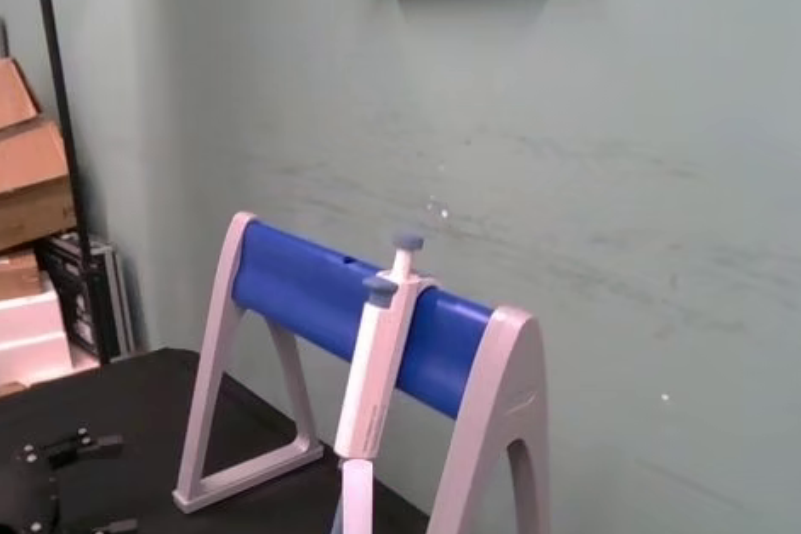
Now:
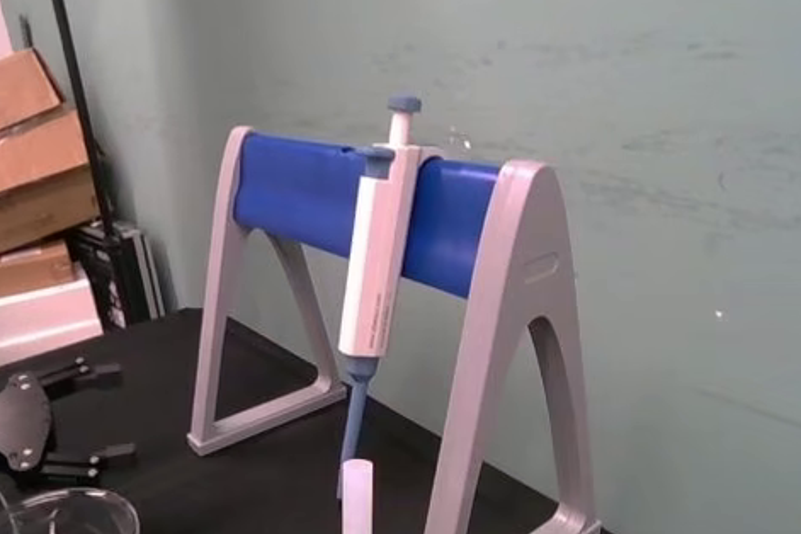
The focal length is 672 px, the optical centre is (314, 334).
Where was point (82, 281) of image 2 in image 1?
[50, 293]
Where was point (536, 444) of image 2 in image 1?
[492, 495]
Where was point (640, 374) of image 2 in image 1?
[592, 442]
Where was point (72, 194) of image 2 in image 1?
[44, 205]
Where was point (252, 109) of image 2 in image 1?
[236, 152]
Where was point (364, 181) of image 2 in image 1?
[368, 308]
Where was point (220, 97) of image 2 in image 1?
[203, 131]
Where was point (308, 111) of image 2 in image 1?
[292, 159]
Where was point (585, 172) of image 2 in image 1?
[553, 255]
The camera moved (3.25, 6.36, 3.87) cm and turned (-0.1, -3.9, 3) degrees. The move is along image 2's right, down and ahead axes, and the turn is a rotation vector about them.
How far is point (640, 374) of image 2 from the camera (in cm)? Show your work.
Same point in image 1: (592, 442)
Lens distortion: small
Without the rotation = (592, 442) rotated by (0.1, 3.9, -3) degrees = (653, 428)
Parallax in y = 428 - 374 = 54 px
Pixels from centre = 428 - 334 = 94 px
Depth = (focal length · move down - pixels from centre · move ahead) / parallax = (672 · 6.36 - 94 · 3.87) / 54 = (4273.92 - 363.78) / 54 = 3910.14 / 54 = 72.4 cm
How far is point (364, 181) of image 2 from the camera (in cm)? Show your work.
Same point in image 1: (368, 308)
Lens distortion: small
Without the rotation = (368, 308) rotated by (0.1, 3.9, -3) degrees = (413, 303)
Parallax in y = 303 - 181 = 122 px
Pixels from centre = 303 - 334 = -31 px
Depth = (focal length · move down - pixels from centre · move ahead) / parallax = (672 · 6.36 - (-31) · 3.87) / 122 = (4273.92 - (-119.97)) / 122 = 4393.89 / 122 = 36.0 cm
